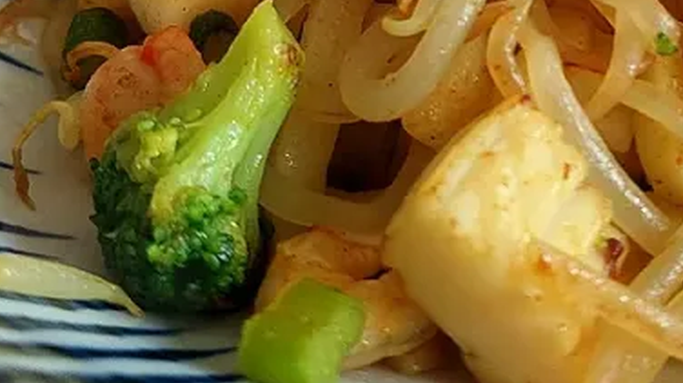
**Question:** Please report the distance between the lens and the broccoli floret at (198, 176).
**Answer:** The broccoli floret at (198, 176) is at a depth of 24 centimeters.

**Question:** distance camera the stir-fried udon noodle at (622, 26)
**Answer:** The distance between the lens and the stir-fried udon noodle at (622, 26) is 25 centimeters.

**Question:** How far away does the spot at pixel (680, 347) sit from the point where this was shot?
**Answer:** From the lens, the spot at pixel (680, 347) is about 22 centimeters away.

**Question:** Does the spot at pixel (584, 86) sit beyond the 40 centimeters mark from the camera?
**Answer:** no

**Question:** How far does the camera sit from the spot at pixel (440, 278)?
**Answer:** The distance between the camera and the spot at pixel (440, 278) comes out to 22 centimeters.

**Question:** The spot at pixel (640, 144) is less than 11 centimeters from camera, true?
**Answer:** no

